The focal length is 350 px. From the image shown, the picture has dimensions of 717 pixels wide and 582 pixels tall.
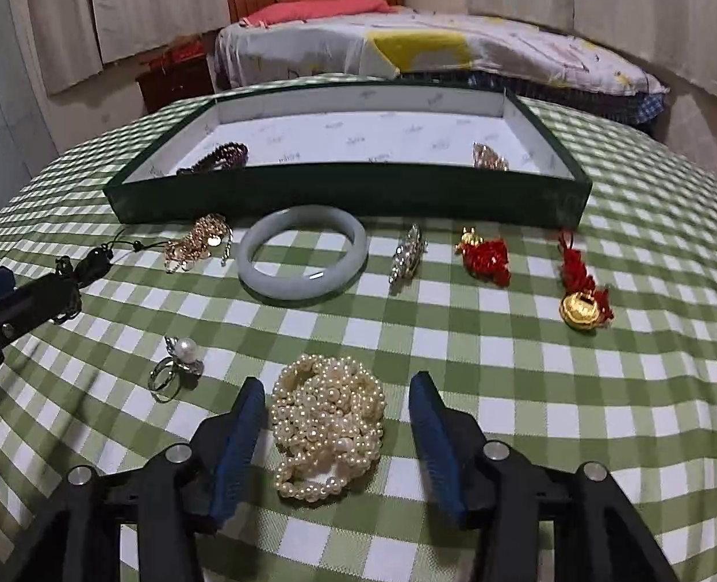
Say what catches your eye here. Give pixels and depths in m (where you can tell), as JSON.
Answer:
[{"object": "gold chain", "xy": [197, 246]}, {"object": "crystal brooch", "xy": [407, 261], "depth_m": 0.172}, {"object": "green box tray", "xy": [347, 195], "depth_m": 0.197}, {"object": "jade bangle", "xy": [303, 261]}, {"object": "pearl ring", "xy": [177, 364]}]

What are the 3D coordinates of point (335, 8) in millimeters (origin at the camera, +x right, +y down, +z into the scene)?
(-103, -1723, 1635)

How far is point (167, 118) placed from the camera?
44.6 cm

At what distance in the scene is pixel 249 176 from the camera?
19.1 cm

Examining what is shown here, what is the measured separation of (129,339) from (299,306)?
0.299ft

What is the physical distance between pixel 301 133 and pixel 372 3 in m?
2.219

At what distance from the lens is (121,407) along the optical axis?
12.4cm

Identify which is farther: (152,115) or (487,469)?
(152,115)

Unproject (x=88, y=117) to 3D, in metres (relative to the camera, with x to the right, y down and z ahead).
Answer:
(-1.894, -1.267, 1.727)

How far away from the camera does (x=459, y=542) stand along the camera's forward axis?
0.286 feet

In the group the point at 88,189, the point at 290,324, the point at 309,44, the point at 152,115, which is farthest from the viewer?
the point at 309,44

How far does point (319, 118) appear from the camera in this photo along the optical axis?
33.9cm

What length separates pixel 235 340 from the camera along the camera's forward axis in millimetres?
149

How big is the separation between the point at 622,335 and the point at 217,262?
21.9cm

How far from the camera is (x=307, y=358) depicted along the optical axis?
0.130 metres

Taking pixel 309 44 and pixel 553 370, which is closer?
pixel 553 370

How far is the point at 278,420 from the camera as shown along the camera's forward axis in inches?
4.52

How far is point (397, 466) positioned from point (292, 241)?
0.133m
